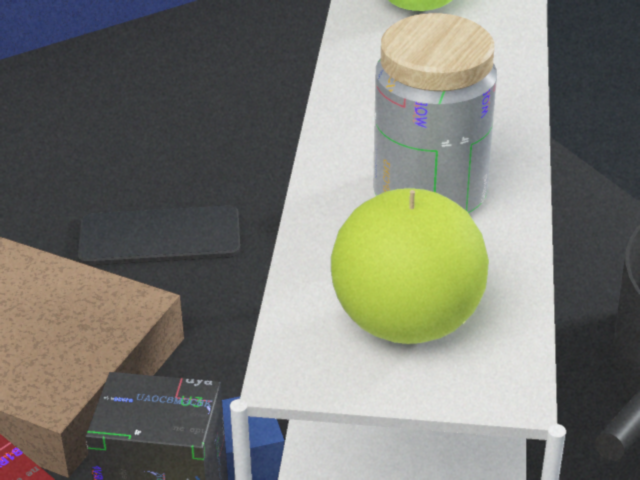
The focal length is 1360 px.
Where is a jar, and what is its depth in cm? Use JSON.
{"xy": [435, 108], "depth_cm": 73.9}
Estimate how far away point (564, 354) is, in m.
1.223
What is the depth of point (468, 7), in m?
0.996
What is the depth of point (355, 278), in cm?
67.7
